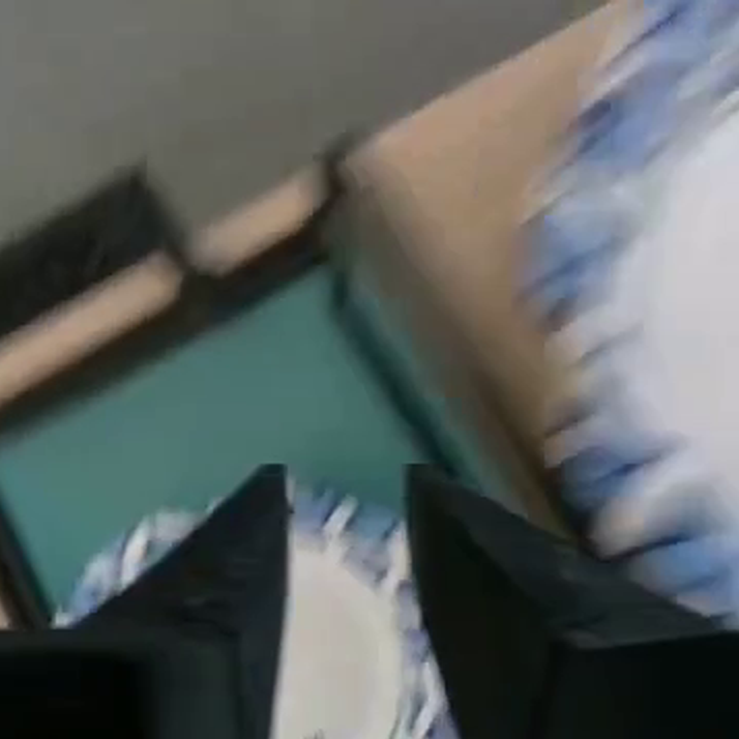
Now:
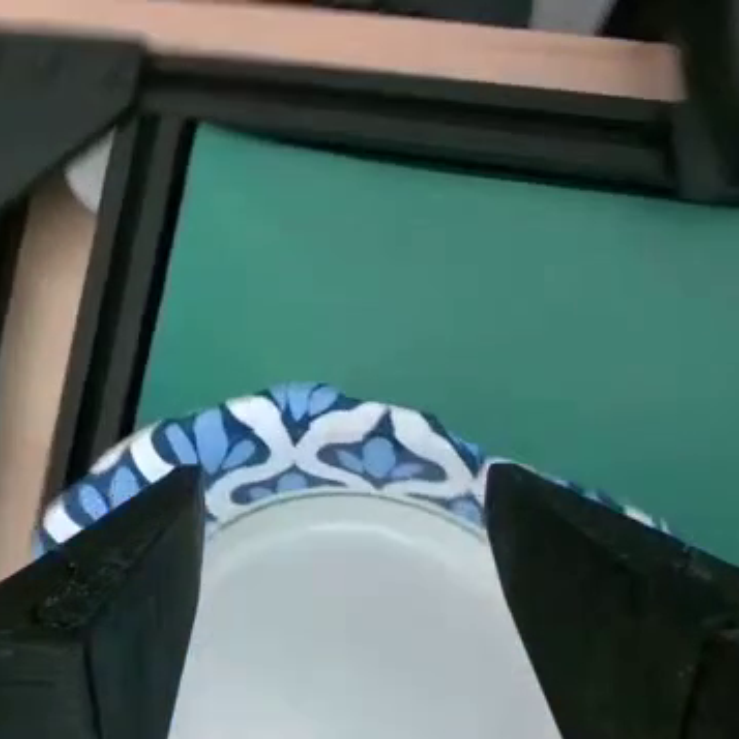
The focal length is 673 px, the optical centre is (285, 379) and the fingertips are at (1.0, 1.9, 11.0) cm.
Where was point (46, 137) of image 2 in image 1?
out of view
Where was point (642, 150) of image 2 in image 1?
[188, 312]
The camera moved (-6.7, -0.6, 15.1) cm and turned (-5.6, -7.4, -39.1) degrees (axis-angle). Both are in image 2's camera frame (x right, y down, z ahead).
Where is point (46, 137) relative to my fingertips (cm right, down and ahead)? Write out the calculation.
Match in image 1: out of view, so can't triangulate
Depth by eye ≈ 20.8 cm
Right of the camera = (x - centre x) * depth / focal length = (46 - 285) * 20.8 / 673 = -7.4 cm
Down from the camera = (y - centre y) * depth / focal length = (137 - 379) * 20.8 / 673 = -7.5 cm
From the fingertips = (right, down, depth) - fingertips = (-7.4, -7.5, 20.8) - (1.0, 1.9, 11.0) = (-8.4, -9.4, 9.8) cm
Between the fingers? no
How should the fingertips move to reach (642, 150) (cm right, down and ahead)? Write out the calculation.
Match in image 1: (188, 312)
Lens distortion: small
Corrected for the turn = (188, 312) rotated by (5.6, 7.4, 39.1) degrees = (355, 232)
Disparity in x = 355 - 642 = -287 px
Pixels from centre = 355 - 285 = 70 px
Depth = (focal length * move right - pixels from centre * move ahead) / disparity = (673 * (-6.7) - 70 * 15.1) / (-287) = (-4509.1 - 1057) / (-287) = -5566.1 / (-287) = 19.4 cm
Right of the camera = (x - centre x) * depth / focal length = (642 - 285) * 19.4 / 673 = 10.3 cm
Down from the camera = (y - centre y) * depth / focal length = (150 - 379) * 19.4 / 673 = -6.6 cm
From the fingertips = (right, down, depth) - fingertips = (10.3, -6.6, 19.4) - (1.0, 1.9, 11.0) = (9.3, -8.5, 8.4) cm
Between the fingers? no
